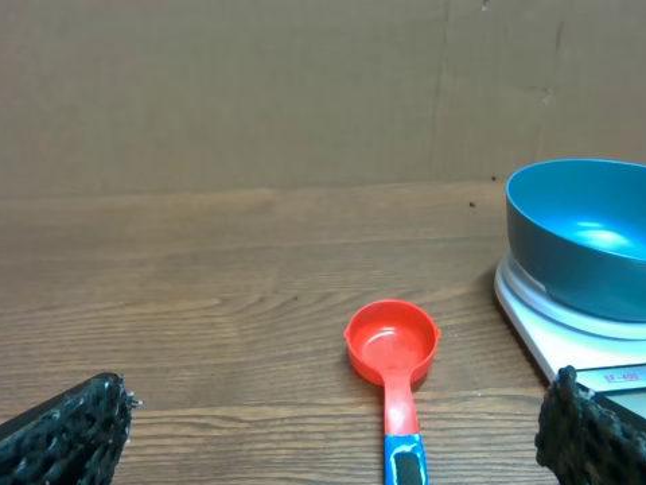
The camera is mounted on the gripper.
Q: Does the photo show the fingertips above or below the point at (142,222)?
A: below
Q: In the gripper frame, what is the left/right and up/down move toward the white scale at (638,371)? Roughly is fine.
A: right 20 cm, down 13 cm
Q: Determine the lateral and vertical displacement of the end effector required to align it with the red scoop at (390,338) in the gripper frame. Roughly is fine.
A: right 4 cm, down 14 cm
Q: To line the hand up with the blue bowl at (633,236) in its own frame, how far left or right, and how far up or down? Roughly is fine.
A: right 25 cm, down 9 cm
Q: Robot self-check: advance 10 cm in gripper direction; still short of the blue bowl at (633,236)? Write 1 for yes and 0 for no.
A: 1
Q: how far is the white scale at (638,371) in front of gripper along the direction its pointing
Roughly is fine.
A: 15 cm
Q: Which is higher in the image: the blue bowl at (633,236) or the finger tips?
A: the blue bowl at (633,236)
